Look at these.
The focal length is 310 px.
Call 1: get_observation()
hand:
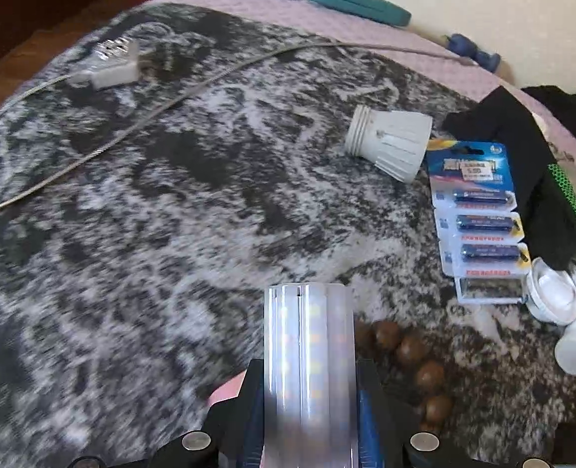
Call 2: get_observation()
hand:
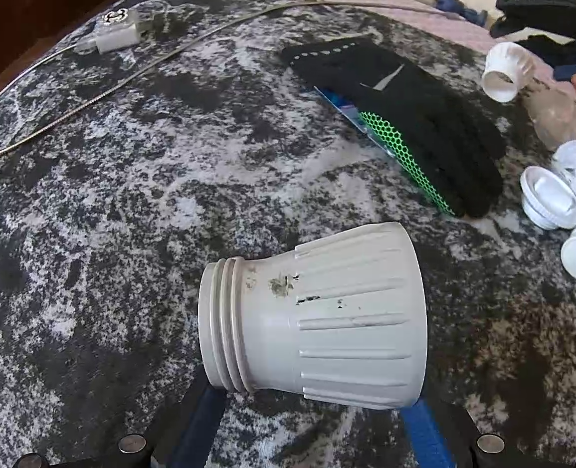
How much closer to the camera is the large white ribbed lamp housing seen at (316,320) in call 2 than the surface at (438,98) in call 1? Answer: 26.1 cm
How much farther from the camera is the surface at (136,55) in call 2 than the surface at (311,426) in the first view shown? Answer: 20.2 cm
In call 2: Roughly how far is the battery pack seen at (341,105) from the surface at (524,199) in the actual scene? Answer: 16.3 cm
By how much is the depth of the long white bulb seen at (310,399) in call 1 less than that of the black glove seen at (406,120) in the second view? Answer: 12.8 cm
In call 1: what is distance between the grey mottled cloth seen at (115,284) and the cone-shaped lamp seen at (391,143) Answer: 21.0 cm
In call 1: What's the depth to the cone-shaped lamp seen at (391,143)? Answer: 24.8 cm
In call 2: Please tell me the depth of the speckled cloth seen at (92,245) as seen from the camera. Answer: 18.8 cm
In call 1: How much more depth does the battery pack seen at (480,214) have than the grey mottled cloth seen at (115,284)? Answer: 7.2 cm
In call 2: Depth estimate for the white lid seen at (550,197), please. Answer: 22.4 cm
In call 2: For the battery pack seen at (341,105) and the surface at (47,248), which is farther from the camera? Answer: The battery pack seen at (341,105)
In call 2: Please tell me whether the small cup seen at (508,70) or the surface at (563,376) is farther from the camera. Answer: The small cup seen at (508,70)
